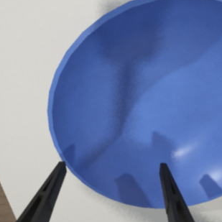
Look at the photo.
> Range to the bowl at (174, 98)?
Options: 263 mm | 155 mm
155 mm
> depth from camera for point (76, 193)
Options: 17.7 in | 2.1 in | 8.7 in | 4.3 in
8.7 in
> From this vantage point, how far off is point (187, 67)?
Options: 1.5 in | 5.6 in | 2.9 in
5.6 in
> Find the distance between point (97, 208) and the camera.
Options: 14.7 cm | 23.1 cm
23.1 cm
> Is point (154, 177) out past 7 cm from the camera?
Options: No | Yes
Yes
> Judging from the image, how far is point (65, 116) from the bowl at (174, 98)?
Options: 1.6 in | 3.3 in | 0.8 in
3.3 in
